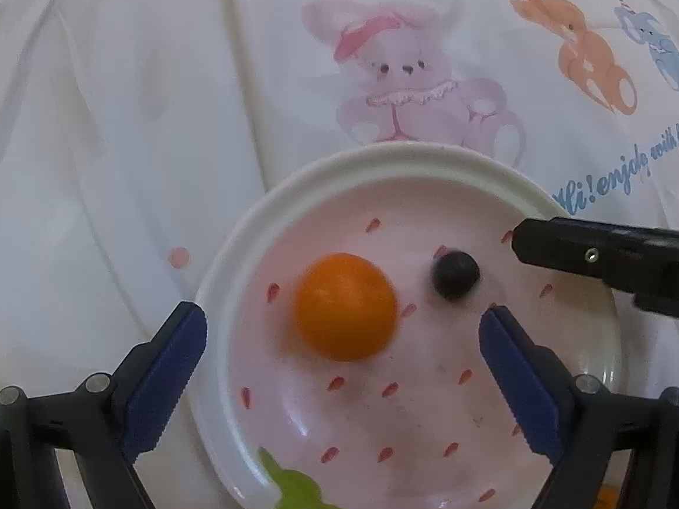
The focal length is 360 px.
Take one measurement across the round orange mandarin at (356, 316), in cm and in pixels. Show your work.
Real span ~ 4.4 cm
Endpoints: (300, 278), (390, 340)
Span in pixels = sqrt((390 - 300)**2 + (340 - 278)**2) = 109 px
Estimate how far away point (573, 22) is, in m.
0.241
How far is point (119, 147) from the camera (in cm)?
16.0
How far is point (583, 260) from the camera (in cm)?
11.3
